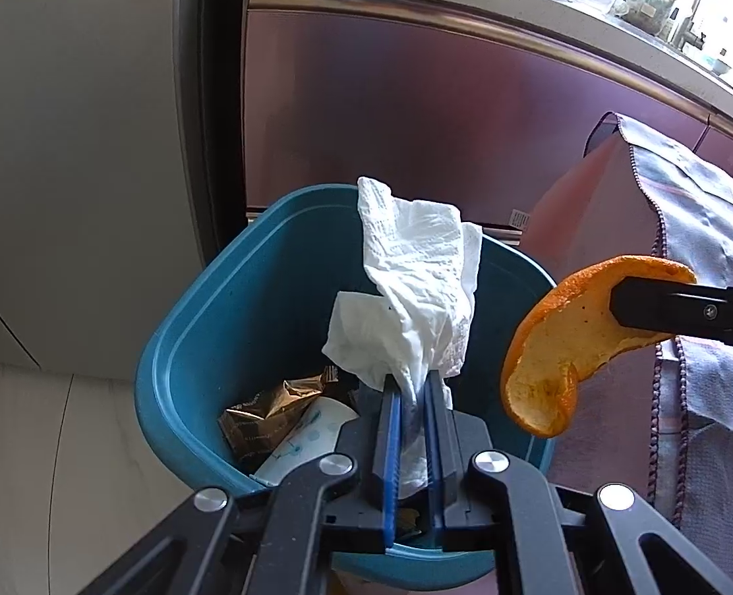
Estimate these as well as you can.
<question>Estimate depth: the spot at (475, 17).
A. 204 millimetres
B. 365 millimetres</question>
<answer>B.</answer>
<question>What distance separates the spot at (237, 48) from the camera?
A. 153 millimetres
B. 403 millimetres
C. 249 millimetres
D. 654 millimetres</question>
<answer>B.</answer>
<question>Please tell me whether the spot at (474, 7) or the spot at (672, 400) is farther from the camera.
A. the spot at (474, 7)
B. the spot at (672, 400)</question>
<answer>A.</answer>
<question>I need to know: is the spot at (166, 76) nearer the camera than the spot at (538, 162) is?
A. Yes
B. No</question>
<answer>A.</answer>
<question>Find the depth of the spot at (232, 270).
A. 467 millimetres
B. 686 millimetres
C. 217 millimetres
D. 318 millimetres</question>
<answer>C.</answer>
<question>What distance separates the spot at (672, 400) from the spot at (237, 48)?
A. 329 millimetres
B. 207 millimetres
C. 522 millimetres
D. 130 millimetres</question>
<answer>C.</answer>
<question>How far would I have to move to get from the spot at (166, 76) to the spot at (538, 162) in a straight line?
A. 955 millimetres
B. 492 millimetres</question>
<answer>B.</answer>
